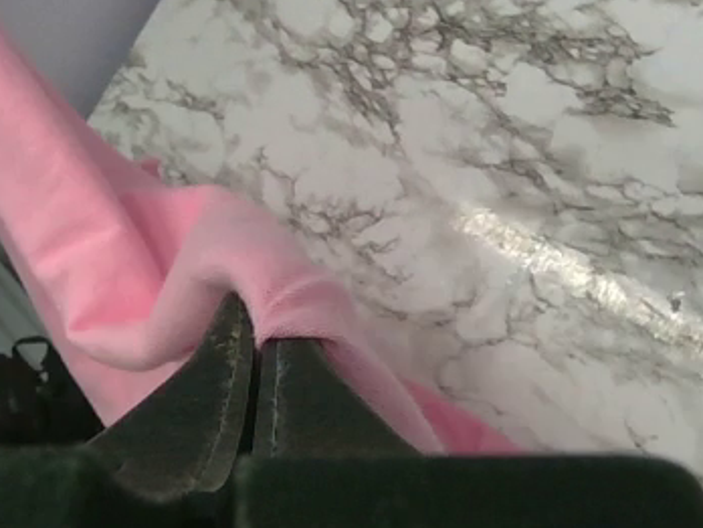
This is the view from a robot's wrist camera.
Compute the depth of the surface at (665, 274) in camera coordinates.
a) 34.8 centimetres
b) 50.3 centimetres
b)
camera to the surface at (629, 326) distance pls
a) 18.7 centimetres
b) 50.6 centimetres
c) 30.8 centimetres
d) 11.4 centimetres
b)
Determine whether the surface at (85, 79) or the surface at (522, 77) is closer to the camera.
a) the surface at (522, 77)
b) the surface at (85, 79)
a)
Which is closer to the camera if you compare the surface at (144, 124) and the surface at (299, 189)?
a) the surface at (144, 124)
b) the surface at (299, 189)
b)
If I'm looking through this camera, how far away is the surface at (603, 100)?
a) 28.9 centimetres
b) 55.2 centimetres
b)
